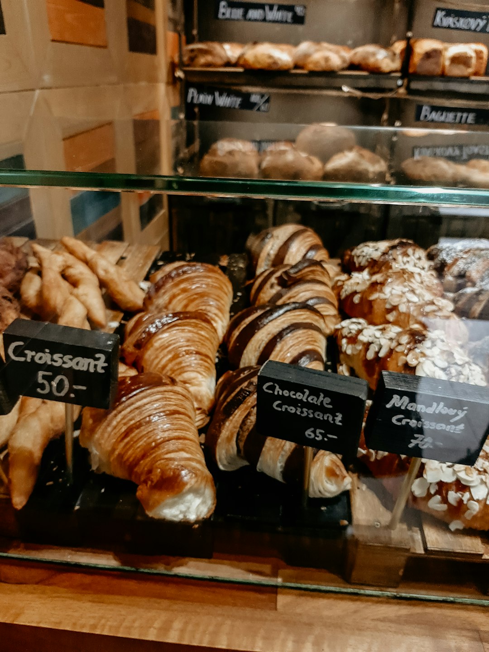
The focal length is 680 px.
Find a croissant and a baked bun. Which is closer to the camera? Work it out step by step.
Croissant: at (152, 447), depth ≈ 53.6 cm
Baked bun: at (394, 297), depth ≈ 73.9 cm
Comparison: 53.6 < 73.9
Closer to the camera: croissant
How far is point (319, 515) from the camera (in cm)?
53.9
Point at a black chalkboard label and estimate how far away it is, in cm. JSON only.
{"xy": [311, 407], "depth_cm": 48.4}
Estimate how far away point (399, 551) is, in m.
0.52
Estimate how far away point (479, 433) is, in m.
0.47
